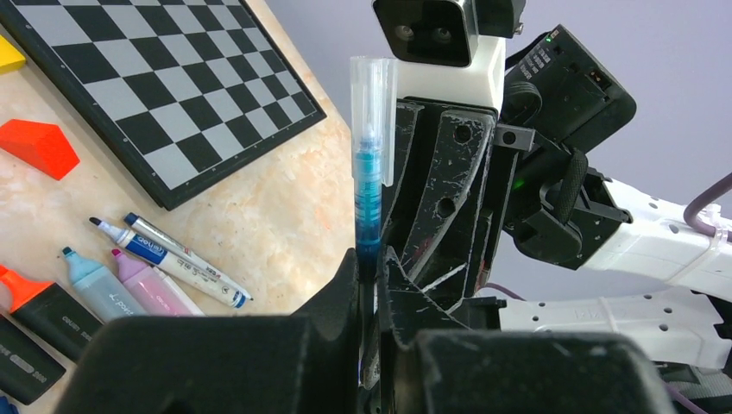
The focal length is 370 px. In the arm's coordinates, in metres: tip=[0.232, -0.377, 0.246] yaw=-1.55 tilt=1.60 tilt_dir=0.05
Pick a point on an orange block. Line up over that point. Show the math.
Orange block: at (34, 140)
Spot straight below the gripper: (143, 375)
Gap right in the picture ≈ -0.135 m
Gap up in the picture ≈ 0.123 m
Picture right, in the arm's axes = (cos(yaw), sin(yaw)) = (cos(-1.55), sin(-1.55)) = (0.021, -1.000)
Picture up, in the arm's axes = (-sin(yaw), cos(yaw)) = (1.000, 0.021)
Move = gap right · picture right + gap up · picture up = -0.135 · (0.021, -1.000) + 0.123 · (1.000, 0.021) = (0.120, 0.138) m
Target = tip + move = (0.232, -0.377) + (0.120, 0.138) = (0.352, -0.239) m
Distance to move = √(0.120² + 0.138²) = 0.183 m
Lined up before the move (within 0.02 m)? 0.183 ≥ 0.02, so no
